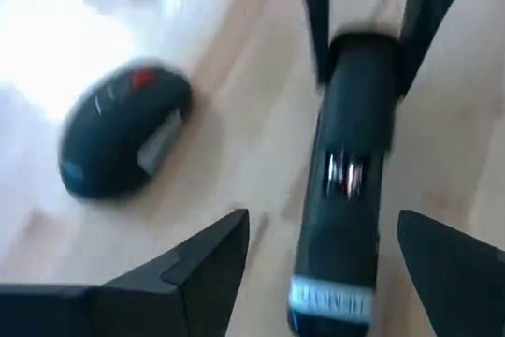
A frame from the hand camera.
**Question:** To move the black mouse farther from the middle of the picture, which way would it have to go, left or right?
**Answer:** left

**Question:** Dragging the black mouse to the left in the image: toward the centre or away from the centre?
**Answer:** away from the centre

